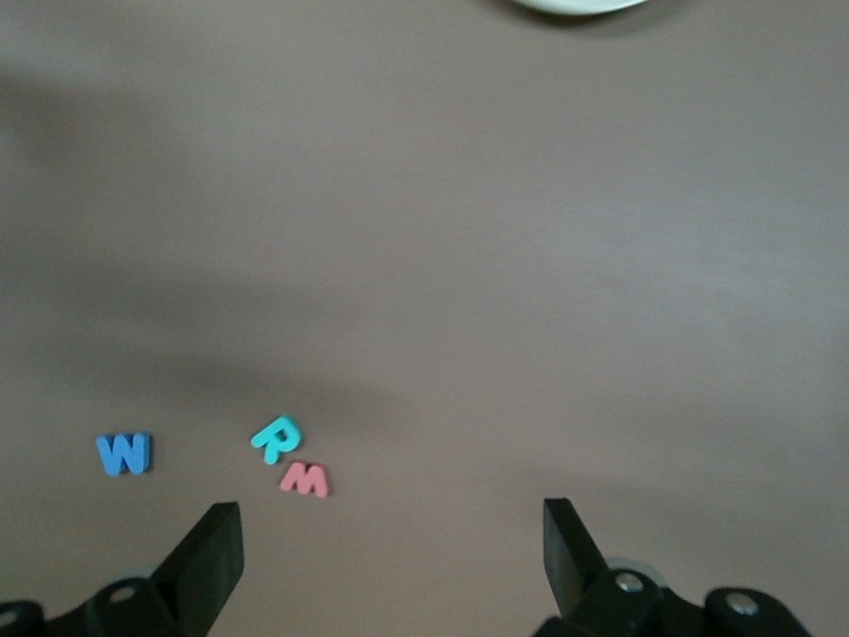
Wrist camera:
**how far left or right do the fingers have to go to be in line with the red letter @ (x=305, y=477)
A rough figure will do. Tell me briefly.**
Around 79 mm left.

**How should I move, left or right, to get my gripper in line with the blue letter @ (x=122, y=454)? Tell me briefly.**
left

**Would the gripper still be short of the red letter @ (x=305, y=477) after advancing 400 mm in the direction it points? Reply YES or NO.**
NO.

**Would the blue letter @ (x=122, y=454) remain out ahead of the end effector after it moves 500 mm forward? Reply YES or NO.**
NO.

